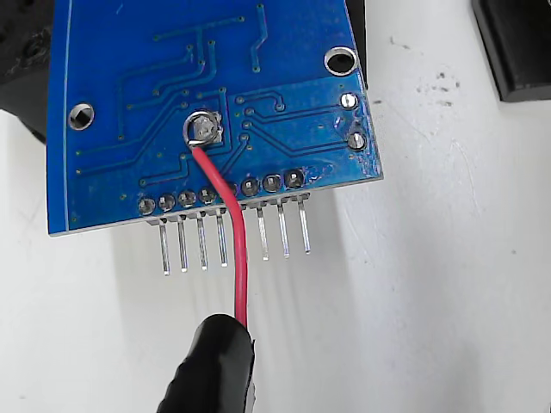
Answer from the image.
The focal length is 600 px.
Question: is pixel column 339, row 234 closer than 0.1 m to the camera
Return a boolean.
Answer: False

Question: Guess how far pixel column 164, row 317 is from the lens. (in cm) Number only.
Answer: 22.1

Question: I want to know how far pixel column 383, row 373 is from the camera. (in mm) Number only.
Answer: 204

